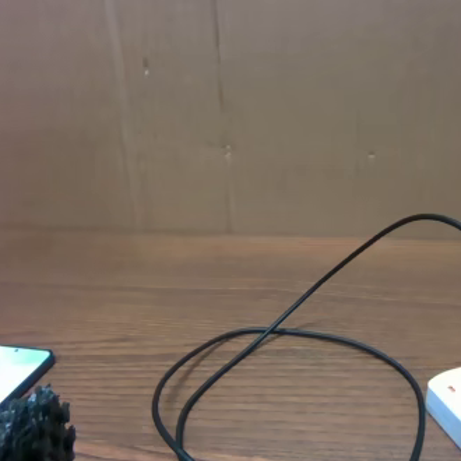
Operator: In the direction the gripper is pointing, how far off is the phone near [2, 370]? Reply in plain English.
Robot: Still 22.8 cm.
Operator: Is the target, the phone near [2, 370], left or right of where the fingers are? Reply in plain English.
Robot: Left, judging by the image.
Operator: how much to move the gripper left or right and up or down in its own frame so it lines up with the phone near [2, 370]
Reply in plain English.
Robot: It's 24.8 cm to the left and 17.9 cm down.
